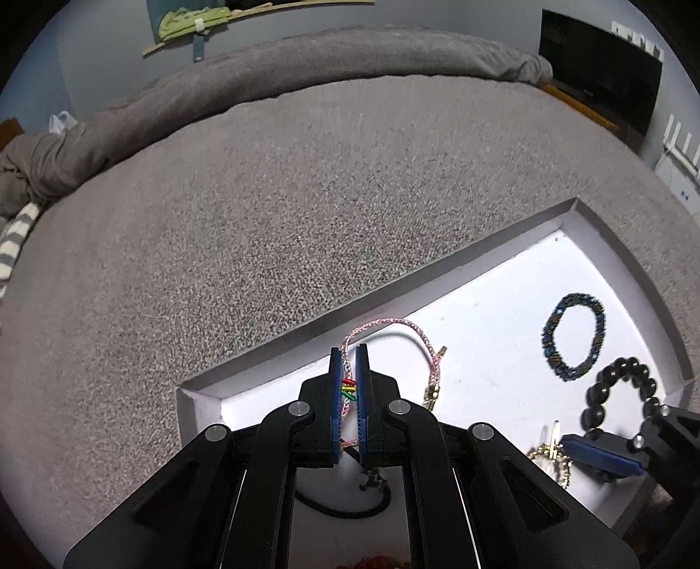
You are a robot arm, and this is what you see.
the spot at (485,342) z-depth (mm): 132
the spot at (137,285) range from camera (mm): 178
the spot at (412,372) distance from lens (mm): 129
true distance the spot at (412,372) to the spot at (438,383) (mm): 14
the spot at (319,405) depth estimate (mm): 82
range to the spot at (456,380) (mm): 124
